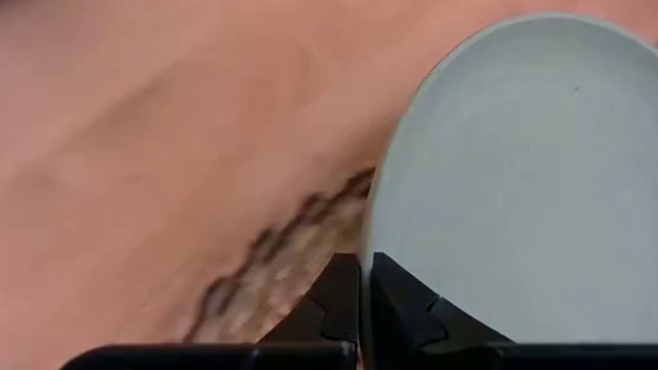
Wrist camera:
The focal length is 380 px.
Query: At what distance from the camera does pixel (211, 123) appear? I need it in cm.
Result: 14.4 cm
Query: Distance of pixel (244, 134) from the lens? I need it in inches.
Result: 5.8 in
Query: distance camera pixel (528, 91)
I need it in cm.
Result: 13.9 cm
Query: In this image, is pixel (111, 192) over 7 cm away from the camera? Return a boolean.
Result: true
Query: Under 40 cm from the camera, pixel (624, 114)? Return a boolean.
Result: true
